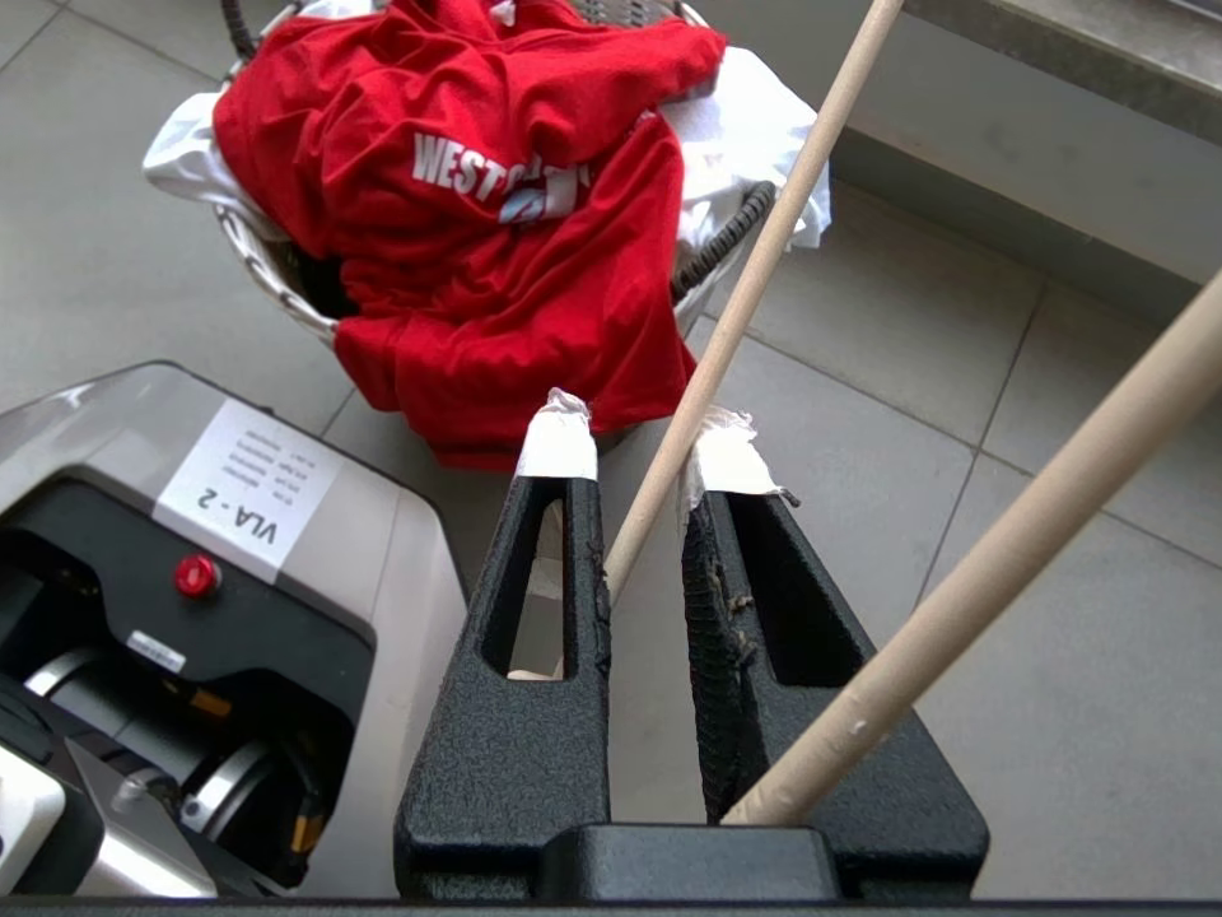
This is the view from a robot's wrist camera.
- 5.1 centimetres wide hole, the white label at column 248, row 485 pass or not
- no
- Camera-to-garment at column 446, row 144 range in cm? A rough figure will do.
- 48 centimetres
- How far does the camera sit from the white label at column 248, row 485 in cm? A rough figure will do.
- 56 centimetres
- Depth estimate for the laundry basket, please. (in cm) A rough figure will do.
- 56 centimetres
